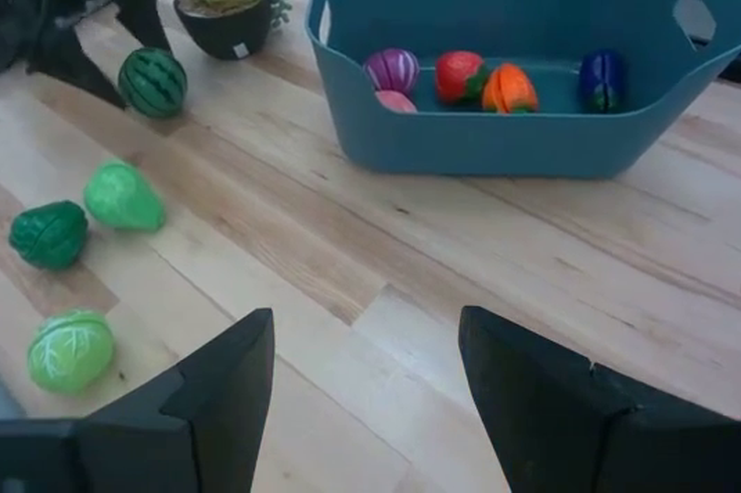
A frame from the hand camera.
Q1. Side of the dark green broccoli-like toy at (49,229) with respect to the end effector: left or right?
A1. Left.

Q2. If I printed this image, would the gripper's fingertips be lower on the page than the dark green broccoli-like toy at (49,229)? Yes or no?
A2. Yes.

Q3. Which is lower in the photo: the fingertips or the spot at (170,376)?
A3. The spot at (170,376).

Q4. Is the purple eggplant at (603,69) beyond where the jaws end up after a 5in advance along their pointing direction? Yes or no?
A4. Yes.

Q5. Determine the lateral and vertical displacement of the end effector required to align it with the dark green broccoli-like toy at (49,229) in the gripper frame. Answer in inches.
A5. 8.4in to the left, then 1.9in down.

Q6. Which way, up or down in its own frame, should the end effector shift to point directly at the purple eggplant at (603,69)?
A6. Up.

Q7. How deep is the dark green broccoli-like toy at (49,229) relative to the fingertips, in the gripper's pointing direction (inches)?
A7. Approximately 8.4in.

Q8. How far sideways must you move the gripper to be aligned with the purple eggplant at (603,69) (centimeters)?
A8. 22.9cm to the right.

